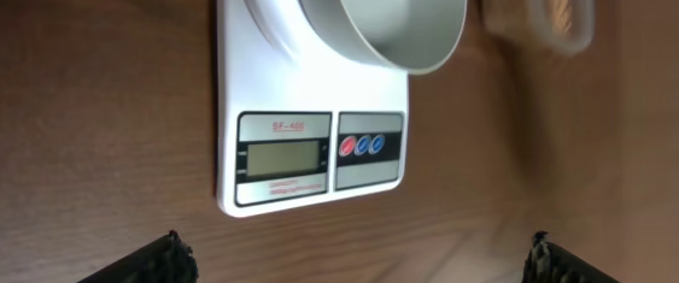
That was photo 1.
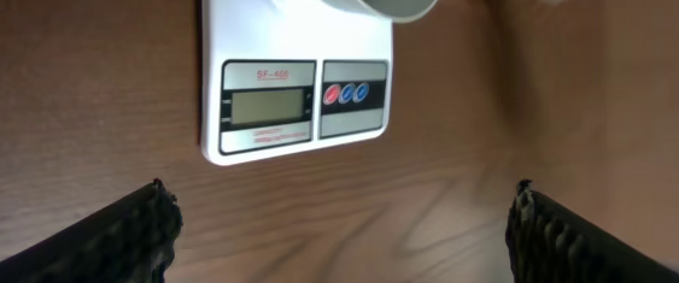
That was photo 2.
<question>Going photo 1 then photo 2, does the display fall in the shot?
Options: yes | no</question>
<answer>no</answer>
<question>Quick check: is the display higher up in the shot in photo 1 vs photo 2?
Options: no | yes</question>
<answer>no</answer>
